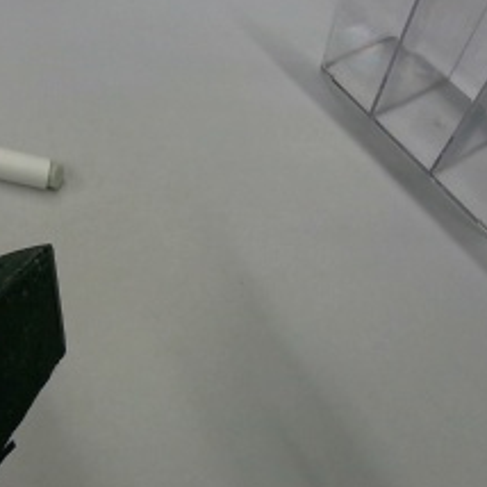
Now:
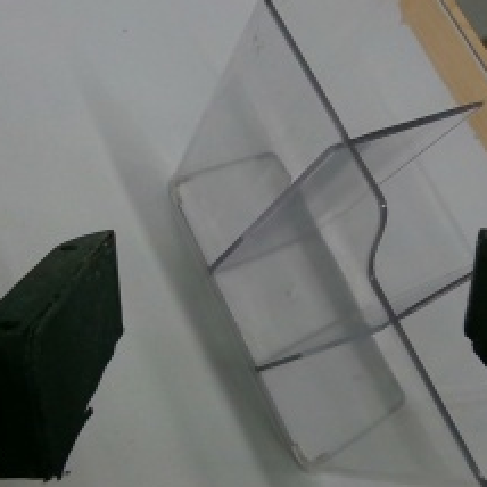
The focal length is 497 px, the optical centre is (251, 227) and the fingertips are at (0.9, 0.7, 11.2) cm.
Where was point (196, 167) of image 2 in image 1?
[337, 55]
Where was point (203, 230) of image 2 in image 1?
[356, 92]
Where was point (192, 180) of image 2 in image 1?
[337, 63]
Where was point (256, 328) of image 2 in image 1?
[419, 149]
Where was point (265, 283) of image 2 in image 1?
[416, 118]
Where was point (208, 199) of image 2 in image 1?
[351, 72]
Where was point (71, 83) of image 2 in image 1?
[229, 21]
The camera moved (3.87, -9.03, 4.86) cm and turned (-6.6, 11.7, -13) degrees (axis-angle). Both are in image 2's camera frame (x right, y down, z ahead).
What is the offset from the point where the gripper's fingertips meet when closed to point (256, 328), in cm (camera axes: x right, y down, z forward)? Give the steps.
Match in image 1: (419, 149)
Lens distortion: small
Corrected for the turn = (419, 149) rotated by (6.6, -11.7, 13) degrees = (334, 123)
Disparity in y = 123 − 328 = -205 px
Pixels from centre = 123 − 227 = -104 px
Depth = (focal length × move down − pixels from centre × move ahead) / disparity = (497 × (-9.03) − (-104) × 4.86) / (-205) = (-4487.91 − (-505.44)) / (-205) = -3982.47 / (-205) = 19.4 cm
Right of the camera = (x − centre x) × depth / focal length = (256 − 251) × 19.4 / 497 = 0.2 cm
Down from the camera = (y − centre y) × depth / focal length = (328 − 227) × 19.4 / 497 = 3.9 cm
From the fingertips = (right, down, depth) − fingertips = (0.2, 3.9, 19.4) − (0.9, 0.7, 11.2) = (-0.7, 3.2, 8.2) cm
Would closing now pinch that exact spot? no
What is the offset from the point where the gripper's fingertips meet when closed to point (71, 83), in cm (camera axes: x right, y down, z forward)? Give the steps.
Match in image 1: (229, 21)
Lens distortion: small
Corrected for the turn = (229, 21) rotated by (6.6, -11.7, 13) degrees = (180, -66)
Disparity in y = -66 − 83 = -149 px
Pixels from centre = -66 − 227 = -293 px
Depth = (focal length × move down − pixels from centre × move ahead) / disparity = (497 × (-9.03) − (-293) × 4.86) / (-149) = (-4487.91 − (-1423.98)) / (-149) = -3063.93 / (-149) = 20.6 cm
Right of the camera = (x − centre x) × depth / focal length = (71 − 251) × 20.6 / 497 = -7.5 cm
Down from the camera = (y − centre y) × depth / focal length = (83 − 227) × 20.6 / 497 = -6.0 cm
From the fingertips = (right, down, depth) − fingertips = (-7.5, -6.0, 20.6) − (0.9, 0.7, 11.2) = (-8.4, -6.7, 9.4) cm
Would closing now pinch that exact spot? no
